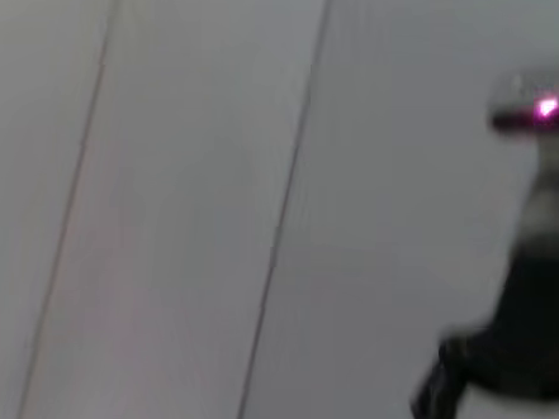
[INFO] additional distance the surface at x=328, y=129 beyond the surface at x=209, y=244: 15.3 centimeters
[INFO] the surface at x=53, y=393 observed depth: 63.7 centimeters
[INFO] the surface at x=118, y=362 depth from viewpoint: 70.8 centimeters
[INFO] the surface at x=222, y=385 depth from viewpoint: 89.7 centimeters
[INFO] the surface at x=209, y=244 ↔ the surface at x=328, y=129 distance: 24.8 centimeters
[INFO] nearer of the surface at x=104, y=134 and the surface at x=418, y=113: the surface at x=104, y=134
